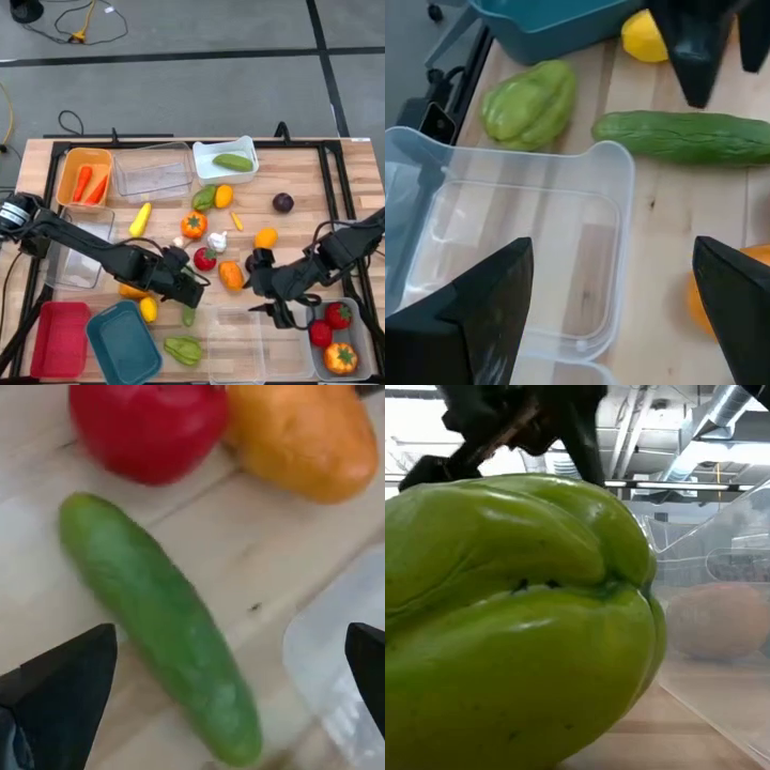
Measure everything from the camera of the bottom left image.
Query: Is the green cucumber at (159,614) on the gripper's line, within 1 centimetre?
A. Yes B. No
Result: B.
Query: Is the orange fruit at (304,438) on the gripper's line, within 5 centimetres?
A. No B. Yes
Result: A.
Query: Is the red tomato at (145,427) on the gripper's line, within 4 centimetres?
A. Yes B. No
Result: B.
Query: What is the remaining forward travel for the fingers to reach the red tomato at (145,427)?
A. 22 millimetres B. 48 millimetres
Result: B.
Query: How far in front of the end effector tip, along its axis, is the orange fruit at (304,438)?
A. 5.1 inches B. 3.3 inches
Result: B.
